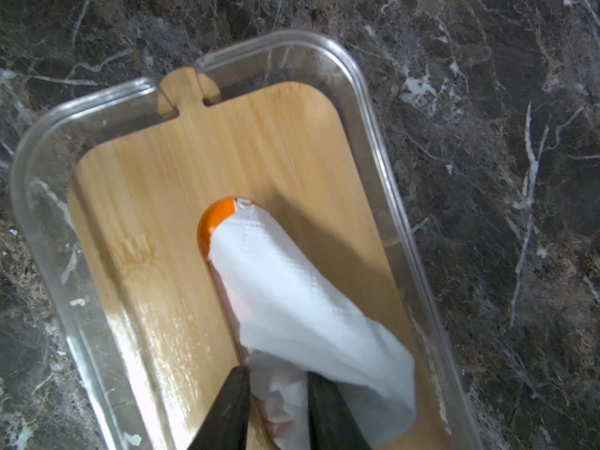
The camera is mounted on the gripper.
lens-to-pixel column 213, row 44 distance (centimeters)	18.5
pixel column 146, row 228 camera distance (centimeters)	9.1
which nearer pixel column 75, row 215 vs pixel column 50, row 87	pixel column 75, row 215
